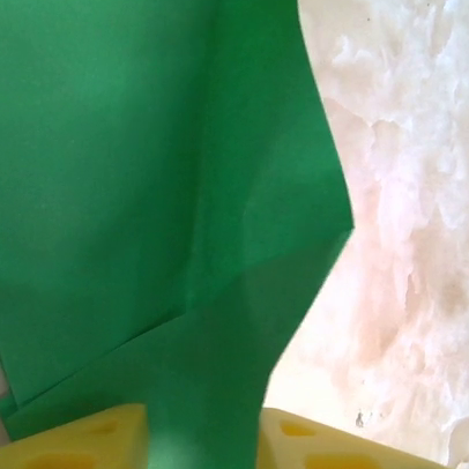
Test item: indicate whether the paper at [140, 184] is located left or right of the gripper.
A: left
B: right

A

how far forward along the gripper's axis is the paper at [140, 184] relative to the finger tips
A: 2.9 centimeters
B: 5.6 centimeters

A

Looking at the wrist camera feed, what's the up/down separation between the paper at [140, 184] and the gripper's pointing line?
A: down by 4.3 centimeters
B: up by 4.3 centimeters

B

